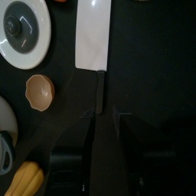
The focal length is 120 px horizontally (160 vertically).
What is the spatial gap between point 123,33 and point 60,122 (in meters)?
0.160

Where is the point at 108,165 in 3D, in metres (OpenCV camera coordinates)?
(0.020, 0.095, 0.226)

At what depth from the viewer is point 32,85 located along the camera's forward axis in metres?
0.192

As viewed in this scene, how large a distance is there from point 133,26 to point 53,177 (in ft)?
0.595

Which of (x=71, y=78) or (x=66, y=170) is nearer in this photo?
(x=66, y=170)

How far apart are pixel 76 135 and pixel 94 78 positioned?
0.125m

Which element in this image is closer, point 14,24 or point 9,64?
point 14,24

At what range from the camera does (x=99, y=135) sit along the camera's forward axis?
218 millimetres

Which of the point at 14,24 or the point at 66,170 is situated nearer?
the point at 66,170

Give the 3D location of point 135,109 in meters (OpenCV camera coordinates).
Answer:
(0.064, 0.015, 0.203)

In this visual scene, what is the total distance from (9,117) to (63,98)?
97mm

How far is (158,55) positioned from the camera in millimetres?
184

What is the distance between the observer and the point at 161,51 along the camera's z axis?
0.183 m

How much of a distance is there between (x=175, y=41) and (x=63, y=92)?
0.620ft

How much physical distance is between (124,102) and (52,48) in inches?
5.49

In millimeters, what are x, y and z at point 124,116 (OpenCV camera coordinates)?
(25, 12, 111)

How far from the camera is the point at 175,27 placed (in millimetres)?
175

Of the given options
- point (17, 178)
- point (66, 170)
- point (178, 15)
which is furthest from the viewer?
point (17, 178)

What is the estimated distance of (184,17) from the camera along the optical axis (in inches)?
6.75

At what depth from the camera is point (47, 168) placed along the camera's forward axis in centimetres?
24.5

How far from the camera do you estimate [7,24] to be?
0.581ft

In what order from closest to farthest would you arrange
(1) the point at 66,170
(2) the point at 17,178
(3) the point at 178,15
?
1. (1) the point at 66,170
2. (3) the point at 178,15
3. (2) the point at 17,178

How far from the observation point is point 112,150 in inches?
8.66
